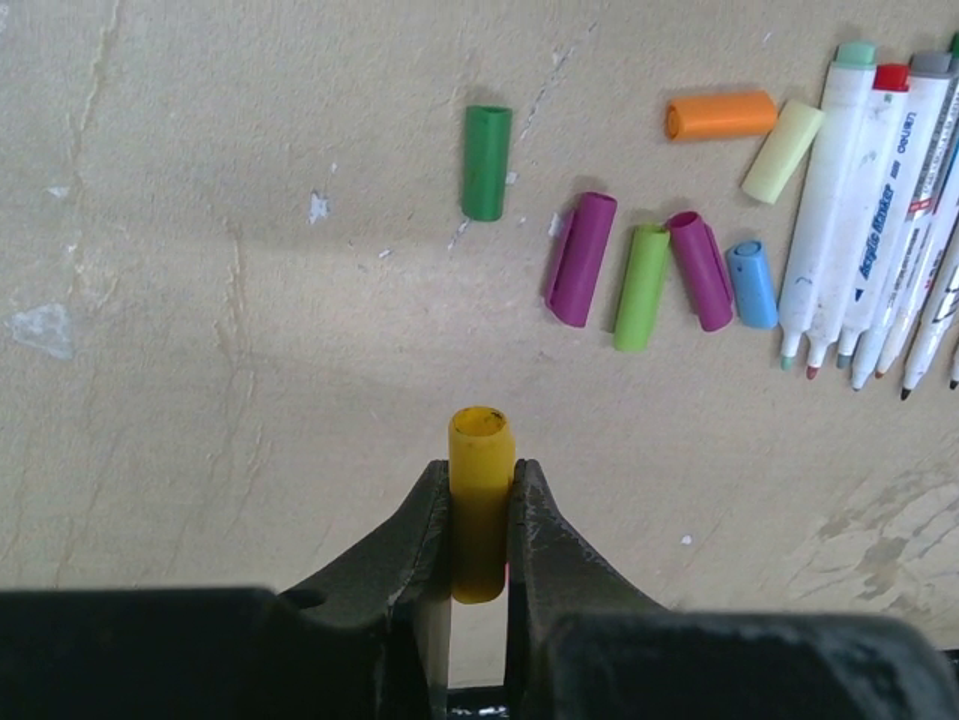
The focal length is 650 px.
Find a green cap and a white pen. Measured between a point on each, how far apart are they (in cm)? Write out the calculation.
Green cap: pixel (486, 134), depth ~ 17.3 cm
White pen: pixel (848, 83), depth ~ 19.0 cm
Difference across the image ~ 10.9 cm
Depth difference = 19.0 - 17.3 = 1.7 cm
Distance = sqrt(difference across the image**2 + depth difference**2) = sqrt(10.9**2 + 1.7**2) = 11.0 cm
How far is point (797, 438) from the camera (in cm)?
27.5
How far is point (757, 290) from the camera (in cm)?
21.8
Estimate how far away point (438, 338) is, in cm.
21.2
